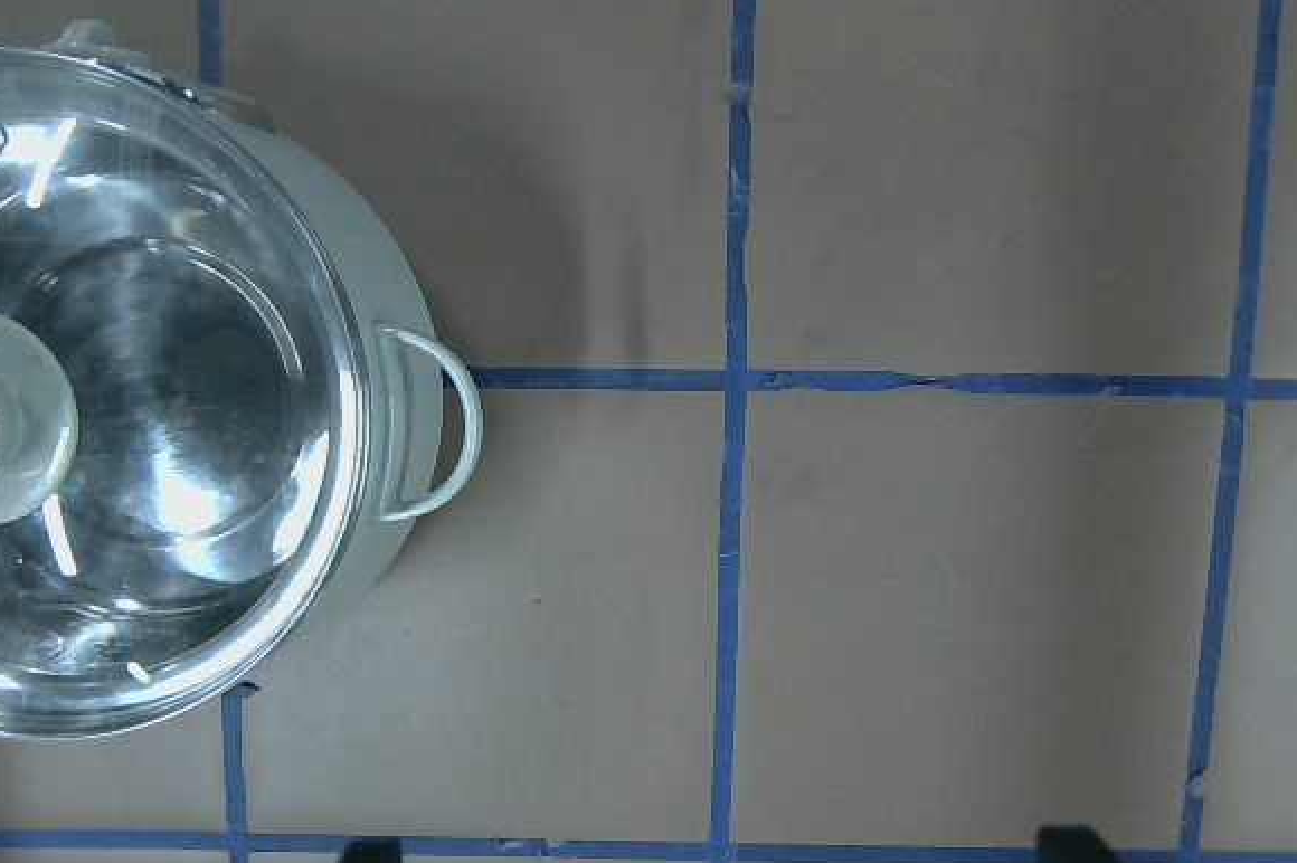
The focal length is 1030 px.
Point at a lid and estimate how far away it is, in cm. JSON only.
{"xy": [90, 211], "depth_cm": 41.5}
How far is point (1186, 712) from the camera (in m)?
0.507
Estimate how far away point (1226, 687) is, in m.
0.505
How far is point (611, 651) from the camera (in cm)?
50.6
